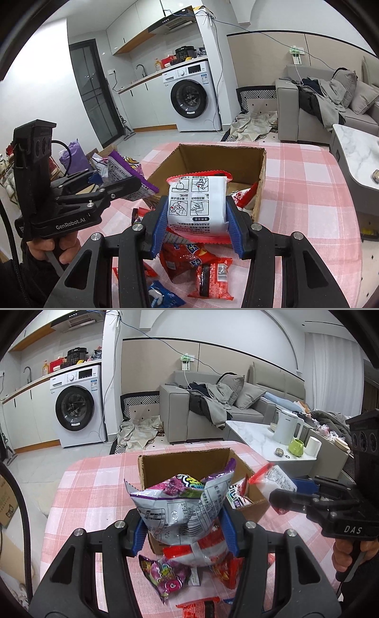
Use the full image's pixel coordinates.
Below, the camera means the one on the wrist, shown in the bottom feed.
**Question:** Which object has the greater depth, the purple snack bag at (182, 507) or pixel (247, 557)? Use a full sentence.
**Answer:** Comparing the purple snack bag at (182, 507) with pixel (247, 557), the object at greater depth is the purple snack bag at (182, 507).

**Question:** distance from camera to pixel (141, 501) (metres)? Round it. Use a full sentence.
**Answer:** Relative to the camera, pixel (141, 501) sits at a depth of 0.08 metres.

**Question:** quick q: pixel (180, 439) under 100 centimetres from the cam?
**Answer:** Nope.

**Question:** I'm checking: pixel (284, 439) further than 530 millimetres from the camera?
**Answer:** Yep.

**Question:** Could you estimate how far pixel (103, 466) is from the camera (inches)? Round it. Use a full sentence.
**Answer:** The z-distance from the camera to pixel (103, 466) is 19 inches.

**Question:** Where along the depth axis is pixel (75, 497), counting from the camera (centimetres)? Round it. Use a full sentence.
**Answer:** From the lens, pixel (75, 497) is about 34 centimetres away.

